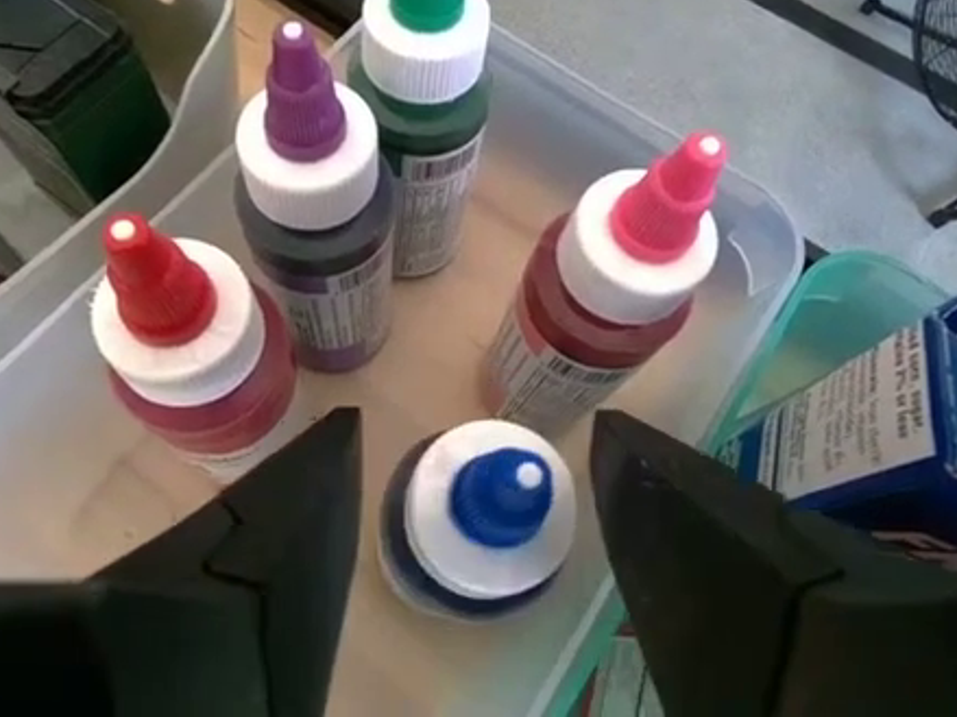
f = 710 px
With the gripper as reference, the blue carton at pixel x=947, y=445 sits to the right.
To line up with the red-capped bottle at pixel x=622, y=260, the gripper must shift right.
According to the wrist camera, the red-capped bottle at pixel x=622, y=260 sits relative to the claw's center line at 0.8 inches up.
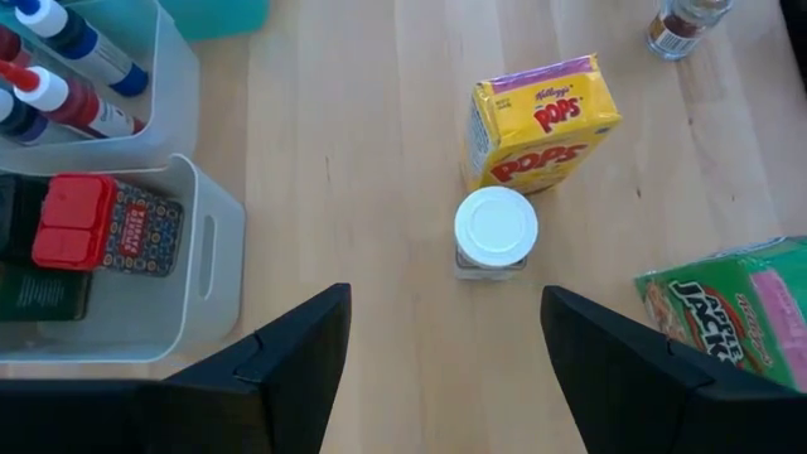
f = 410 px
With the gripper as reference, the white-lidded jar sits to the right.
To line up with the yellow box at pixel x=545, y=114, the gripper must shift right.
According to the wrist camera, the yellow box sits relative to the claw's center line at 1.6 inches up.
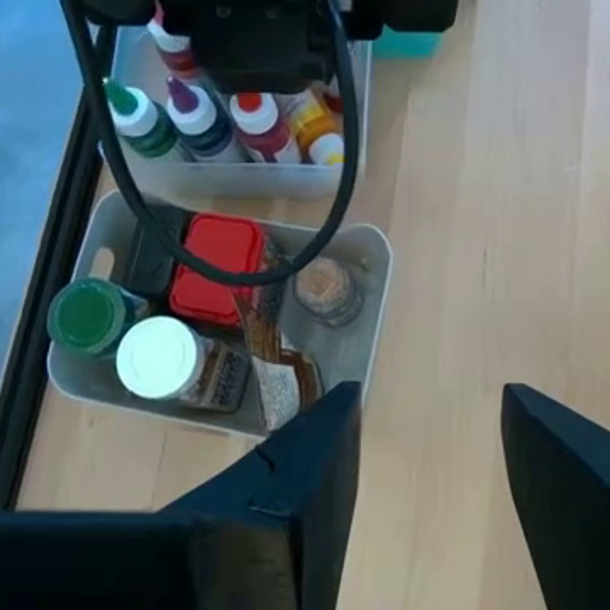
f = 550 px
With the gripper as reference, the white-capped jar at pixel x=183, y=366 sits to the left.
